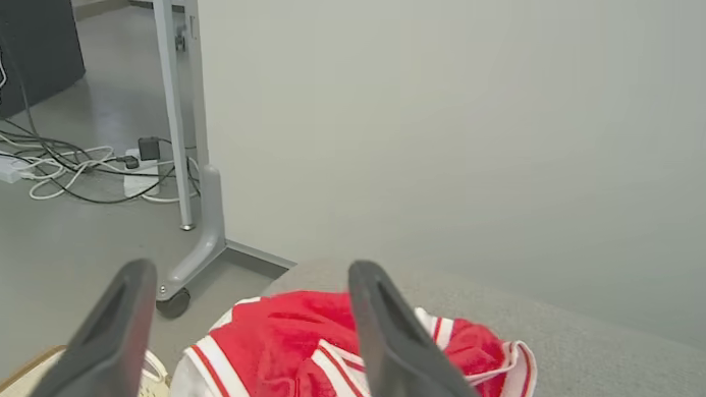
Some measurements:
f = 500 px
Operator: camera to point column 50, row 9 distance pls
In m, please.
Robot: 1.710 m
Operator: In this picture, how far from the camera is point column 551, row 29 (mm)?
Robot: 642 mm
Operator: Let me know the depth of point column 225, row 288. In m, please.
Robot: 1.019 m
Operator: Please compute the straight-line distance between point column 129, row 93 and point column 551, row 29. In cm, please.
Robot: 170.4 cm
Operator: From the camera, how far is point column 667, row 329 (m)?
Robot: 0.746 m
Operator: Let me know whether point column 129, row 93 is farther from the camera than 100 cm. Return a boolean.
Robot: true
